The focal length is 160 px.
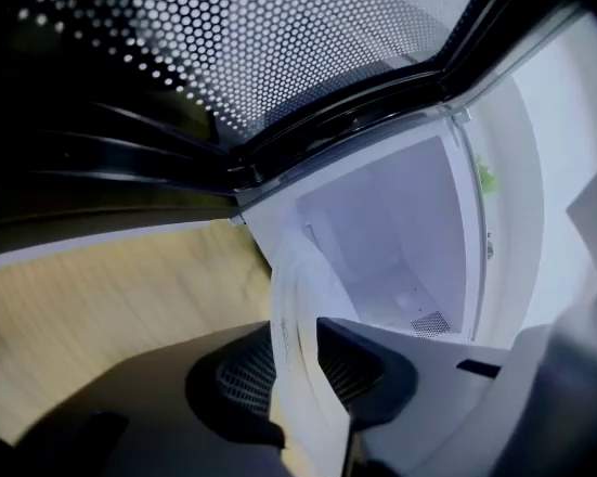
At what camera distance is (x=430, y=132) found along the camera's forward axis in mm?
111

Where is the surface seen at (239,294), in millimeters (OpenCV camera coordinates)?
(-56, 53, 146)

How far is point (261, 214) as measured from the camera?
0.509ft

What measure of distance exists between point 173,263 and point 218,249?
0.044m

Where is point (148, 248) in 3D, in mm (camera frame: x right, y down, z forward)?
(-99, 6, 85)

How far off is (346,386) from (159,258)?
0.136 meters

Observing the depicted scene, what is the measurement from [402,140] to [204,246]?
0.194m

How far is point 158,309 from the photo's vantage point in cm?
8.0

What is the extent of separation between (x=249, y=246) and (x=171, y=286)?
0.308 ft

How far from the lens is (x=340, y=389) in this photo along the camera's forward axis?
0.225 ft

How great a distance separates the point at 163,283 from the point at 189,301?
0.023 m

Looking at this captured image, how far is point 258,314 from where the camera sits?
0.519ft

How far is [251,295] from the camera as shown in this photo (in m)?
0.159

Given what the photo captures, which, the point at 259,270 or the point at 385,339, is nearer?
the point at 385,339

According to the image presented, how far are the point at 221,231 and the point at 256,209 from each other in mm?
39

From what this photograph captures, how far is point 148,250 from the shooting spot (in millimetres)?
85

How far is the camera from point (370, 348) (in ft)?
0.171

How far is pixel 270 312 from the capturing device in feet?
0.566

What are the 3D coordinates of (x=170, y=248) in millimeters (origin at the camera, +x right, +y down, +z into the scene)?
(-92, 7, 100)
